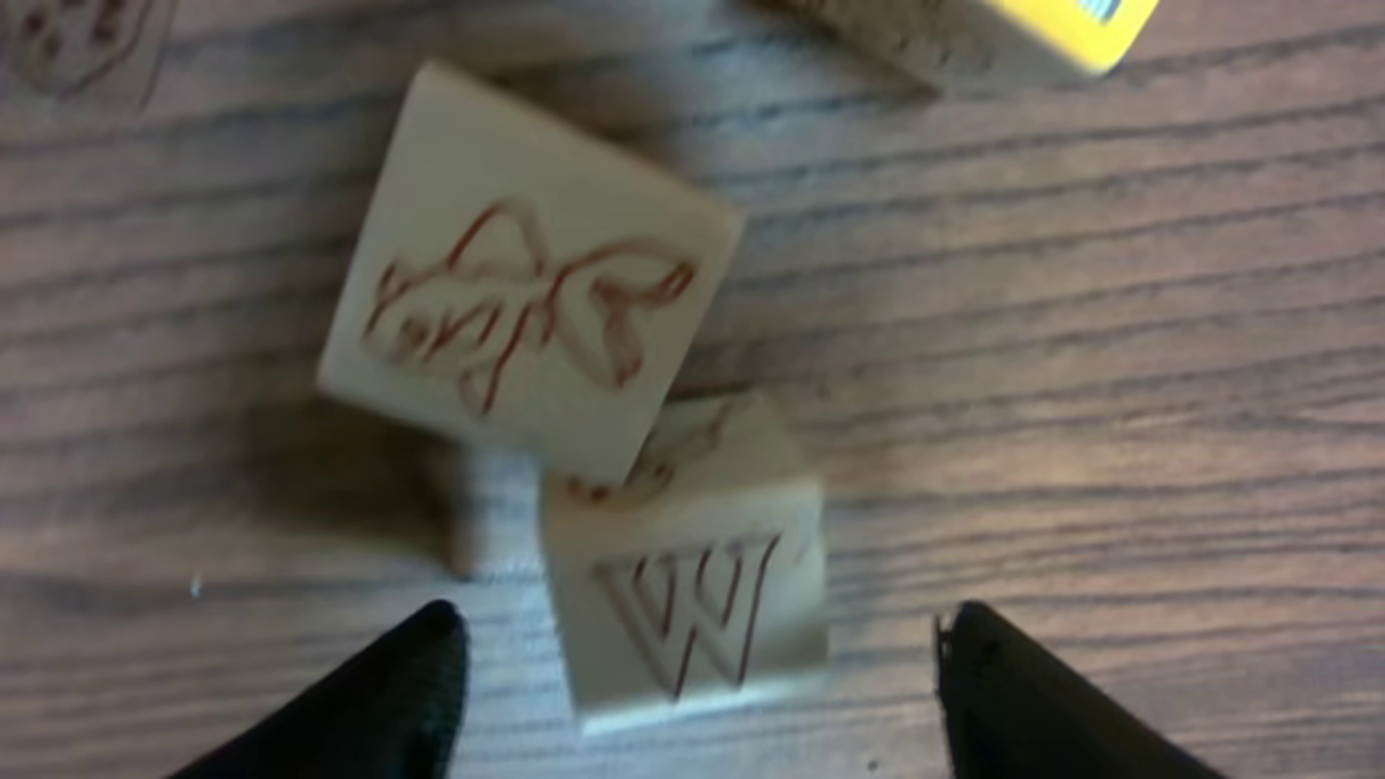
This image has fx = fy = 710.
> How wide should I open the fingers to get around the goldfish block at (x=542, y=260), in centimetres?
3.0
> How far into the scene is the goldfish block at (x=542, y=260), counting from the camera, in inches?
2.5
